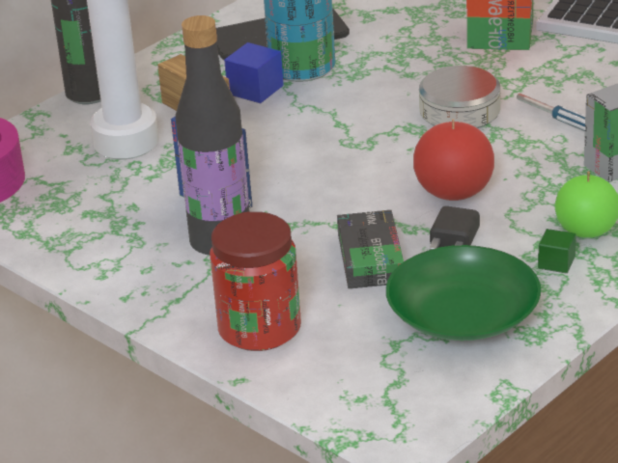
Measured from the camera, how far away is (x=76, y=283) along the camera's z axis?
167.6 cm

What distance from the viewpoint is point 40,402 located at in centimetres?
223.3

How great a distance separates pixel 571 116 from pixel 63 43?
54.1 centimetres

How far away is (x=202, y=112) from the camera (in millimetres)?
1619

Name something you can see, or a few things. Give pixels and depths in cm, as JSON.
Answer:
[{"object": "bottle", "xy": [209, 138], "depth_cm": 162.7}, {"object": "can", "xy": [460, 95], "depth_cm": 185.4}]

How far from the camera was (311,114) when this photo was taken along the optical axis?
1910 millimetres

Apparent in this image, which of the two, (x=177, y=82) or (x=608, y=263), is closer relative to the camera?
(x=608, y=263)

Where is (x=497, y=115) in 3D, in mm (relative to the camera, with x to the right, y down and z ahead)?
(197, -121, 1876)

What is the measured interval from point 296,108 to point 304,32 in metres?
0.084

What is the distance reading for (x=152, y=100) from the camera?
1.954 meters

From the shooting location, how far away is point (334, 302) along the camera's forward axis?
162.7 centimetres

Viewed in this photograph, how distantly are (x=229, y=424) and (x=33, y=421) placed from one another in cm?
38.6

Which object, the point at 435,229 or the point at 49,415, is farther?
the point at 49,415

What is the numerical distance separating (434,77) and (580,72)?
175mm

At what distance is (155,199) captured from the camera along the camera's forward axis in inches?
70.42

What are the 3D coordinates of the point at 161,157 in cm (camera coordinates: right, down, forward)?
(-15.2, -7.6, 185.4)

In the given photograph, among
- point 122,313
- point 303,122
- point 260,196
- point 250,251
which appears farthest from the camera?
point 303,122

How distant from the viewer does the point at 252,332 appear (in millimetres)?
1555
